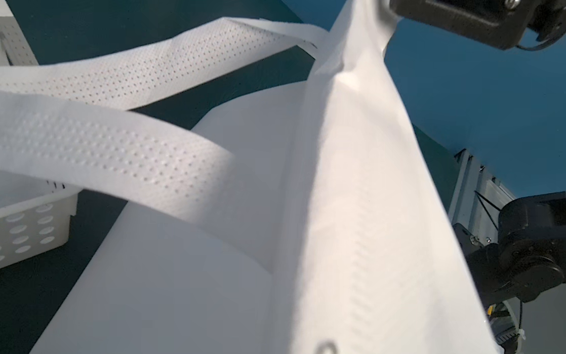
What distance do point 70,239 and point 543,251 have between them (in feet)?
1.404

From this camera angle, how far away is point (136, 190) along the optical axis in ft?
0.260

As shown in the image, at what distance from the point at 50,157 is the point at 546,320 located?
0.626 meters

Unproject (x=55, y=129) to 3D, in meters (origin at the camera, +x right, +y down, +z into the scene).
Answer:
(-0.057, -0.011, 0.086)

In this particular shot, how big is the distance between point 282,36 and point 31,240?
0.201m

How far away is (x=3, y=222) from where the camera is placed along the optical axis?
187mm

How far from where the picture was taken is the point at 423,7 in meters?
0.162

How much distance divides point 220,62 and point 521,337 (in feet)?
1.662

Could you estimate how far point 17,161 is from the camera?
0.088m

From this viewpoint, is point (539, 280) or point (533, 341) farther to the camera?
point (533, 341)

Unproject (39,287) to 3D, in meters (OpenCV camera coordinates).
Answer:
(-0.171, 0.073, 0.235)

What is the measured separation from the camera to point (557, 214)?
0.336 meters

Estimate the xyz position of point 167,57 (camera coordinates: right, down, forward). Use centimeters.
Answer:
(-4.9, -4.7, 14.6)

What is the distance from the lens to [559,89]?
54.0cm

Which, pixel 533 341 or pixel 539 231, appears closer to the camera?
pixel 539 231

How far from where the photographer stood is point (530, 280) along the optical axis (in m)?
0.345

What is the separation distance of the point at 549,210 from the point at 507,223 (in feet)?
0.128

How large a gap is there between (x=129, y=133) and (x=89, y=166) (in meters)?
0.012

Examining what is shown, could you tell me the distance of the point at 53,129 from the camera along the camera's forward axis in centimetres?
8.6

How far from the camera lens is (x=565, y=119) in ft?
1.825
